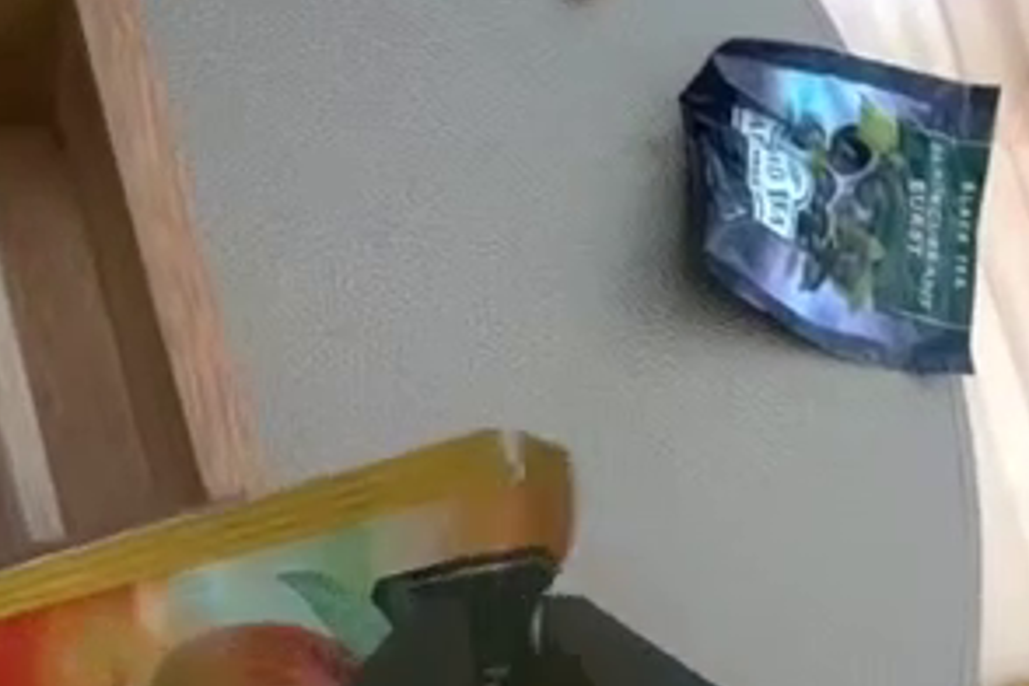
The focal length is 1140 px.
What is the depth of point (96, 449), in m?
0.177
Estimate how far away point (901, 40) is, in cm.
26.6
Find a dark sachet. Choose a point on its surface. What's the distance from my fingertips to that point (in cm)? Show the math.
Where the fingertips would meet: at (513, 643), depth ≈ 10.9 cm
Dark sachet: at (838, 141), depth ≈ 23.6 cm
Forward = object depth − fingertip depth = 23.6 − 10.9 = 12.7 cm
Right of the fingertips ≈ 8.0 cm
Down from the fingertips ≈ -8.3 cm
Total distance = √(forward² + right² + down²) = √(12.7² + 8.0² + (-8.3)²) = 17.2 cm
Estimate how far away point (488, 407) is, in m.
0.210
